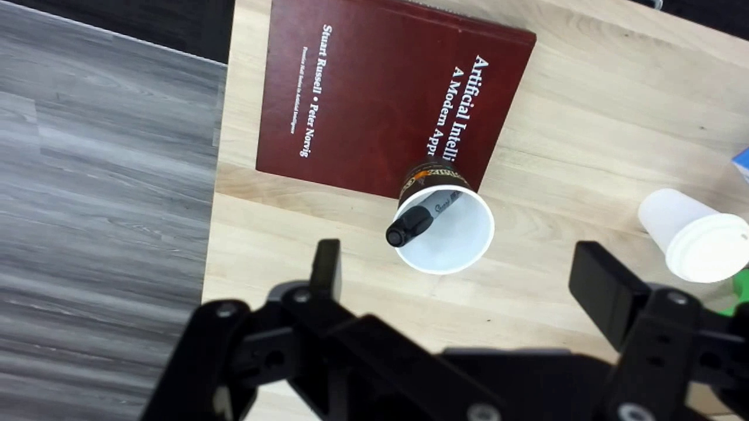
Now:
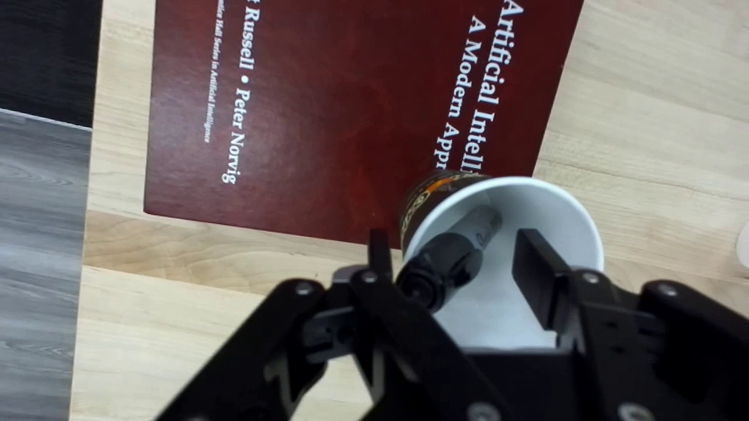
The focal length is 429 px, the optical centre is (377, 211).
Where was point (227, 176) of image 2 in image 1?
[303, 153]
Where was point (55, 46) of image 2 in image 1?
out of view
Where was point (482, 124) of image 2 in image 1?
[458, 130]
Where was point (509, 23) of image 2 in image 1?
[478, 71]
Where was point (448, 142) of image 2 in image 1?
[436, 140]
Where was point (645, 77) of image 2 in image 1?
[581, 97]
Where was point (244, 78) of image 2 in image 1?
[315, 98]
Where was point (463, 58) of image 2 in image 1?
[448, 91]
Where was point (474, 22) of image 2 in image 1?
[456, 70]
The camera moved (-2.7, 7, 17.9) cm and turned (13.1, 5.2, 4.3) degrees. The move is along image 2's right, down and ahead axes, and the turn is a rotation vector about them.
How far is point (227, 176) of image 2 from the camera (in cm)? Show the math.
In image 1: (303, 153)
Lens distortion: small
Without the rotation = (303, 153) rotated by (-13.1, -5.2, -4.3) degrees = (262, 259)
Parallax in y = 259 - 176 = 83 px
Pixels from centre = 259 - 211 = 48 px
Depth = (focal length * move down - pixels from centre * move ahead) / parallax = (429 * 7 - 48 * 17.9) / 83 = (3003 - 859.2) / 83 = 2143.8 / 83 = 25.8 cm
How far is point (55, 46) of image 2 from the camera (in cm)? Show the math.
In image 1: out of view, so can't triangulate
Estimated depth ~ 101.6 cm
